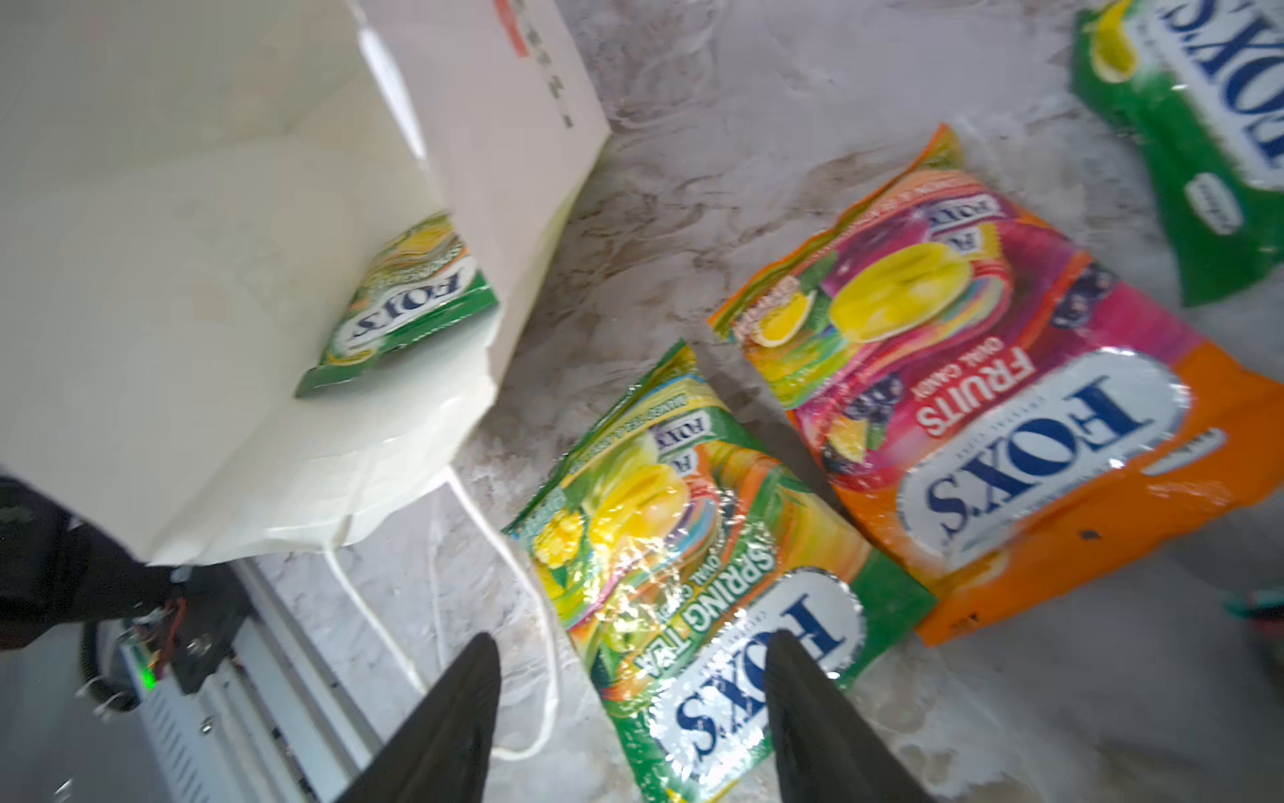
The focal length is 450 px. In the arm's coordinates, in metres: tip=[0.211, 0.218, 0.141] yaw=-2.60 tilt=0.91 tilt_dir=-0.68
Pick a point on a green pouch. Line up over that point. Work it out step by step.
Green pouch: at (1157, 90)
Going straight down, the gripper lands at: (729, 621)
Offset right in the picture ≈ 0.185 m
Offset up in the picture ≈ 0.181 m
Picture right, in the arm's axes = (cos(yaw), sin(yaw)) = (cos(-2.60), sin(-2.60)) = (-0.857, -0.516)
Picture up, in the arm's axes = (-sin(yaw), cos(yaw)) = (0.516, -0.857)
Move = offset right · picture right + offset up · picture up = 0.185 · (-0.857, -0.516) + 0.181 · (0.516, -0.857) = (-0.065, -0.251) m
Target = tip + move = (0.211, 0.218) + (-0.065, -0.251) = (0.146, -0.033) m
Length of the move = √((-0.065)² + (-0.251)²) = 0.259 m
Lined up before moving (within 0.02 m)? 0.259 ≥ 0.02, so no
